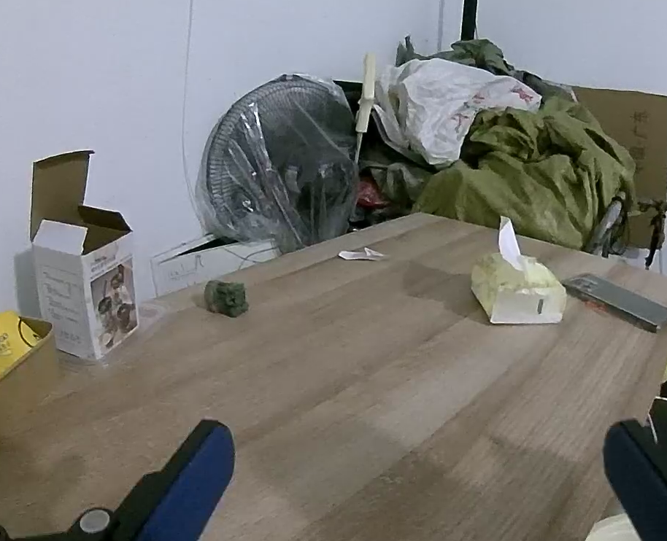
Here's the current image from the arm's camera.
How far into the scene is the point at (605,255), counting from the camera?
34.9 inches
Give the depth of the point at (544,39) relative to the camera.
68.9 inches
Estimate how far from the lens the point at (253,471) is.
12.3 inches
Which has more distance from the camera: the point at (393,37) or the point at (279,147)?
The point at (393,37)
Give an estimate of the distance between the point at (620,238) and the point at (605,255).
4.4 inches
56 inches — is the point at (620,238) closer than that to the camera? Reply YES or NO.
YES
